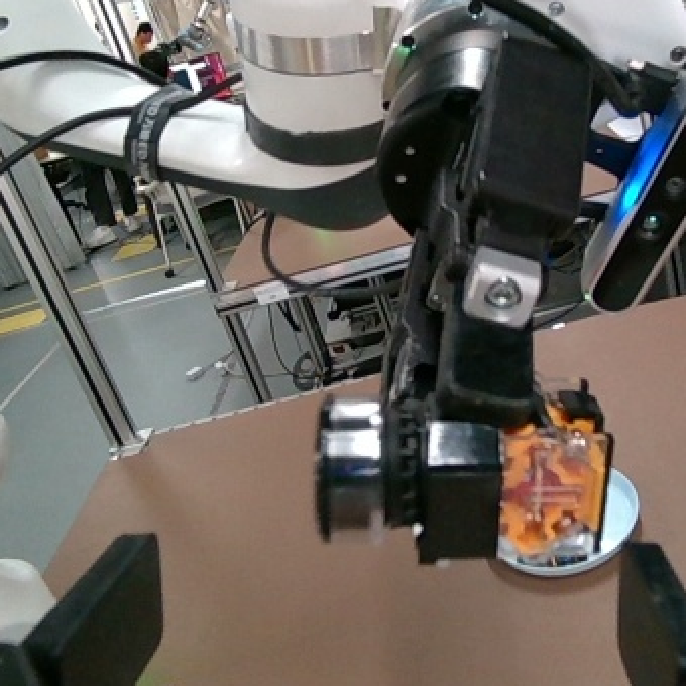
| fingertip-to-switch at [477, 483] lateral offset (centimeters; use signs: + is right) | +2 |
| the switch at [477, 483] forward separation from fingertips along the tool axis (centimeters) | 10 |
